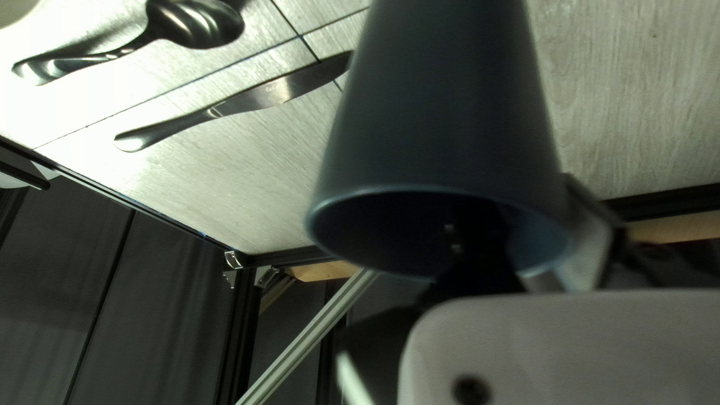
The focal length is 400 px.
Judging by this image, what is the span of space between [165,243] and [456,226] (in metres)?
1.480

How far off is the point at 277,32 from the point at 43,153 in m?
0.291

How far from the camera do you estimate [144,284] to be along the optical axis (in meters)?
1.350

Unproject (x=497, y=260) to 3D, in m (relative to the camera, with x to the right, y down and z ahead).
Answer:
(0.040, 0.017, 0.114)

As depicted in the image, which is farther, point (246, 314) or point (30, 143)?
point (246, 314)

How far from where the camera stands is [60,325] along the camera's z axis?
117.5 cm

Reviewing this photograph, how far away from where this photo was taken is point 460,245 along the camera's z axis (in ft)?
0.410

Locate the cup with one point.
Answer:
(443, 128)

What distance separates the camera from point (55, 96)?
0.308m

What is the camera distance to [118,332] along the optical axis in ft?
4.157

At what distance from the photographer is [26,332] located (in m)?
1.118

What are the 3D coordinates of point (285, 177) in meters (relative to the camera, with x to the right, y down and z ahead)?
(-0.069, -0.023, 0.403)

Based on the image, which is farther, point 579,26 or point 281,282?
point 281,282

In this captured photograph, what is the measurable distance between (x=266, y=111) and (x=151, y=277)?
127.1cm

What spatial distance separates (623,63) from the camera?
254 millimetres

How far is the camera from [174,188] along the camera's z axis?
1.424ft

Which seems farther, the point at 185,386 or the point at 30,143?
the point at 185,386

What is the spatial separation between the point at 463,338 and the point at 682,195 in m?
0.425
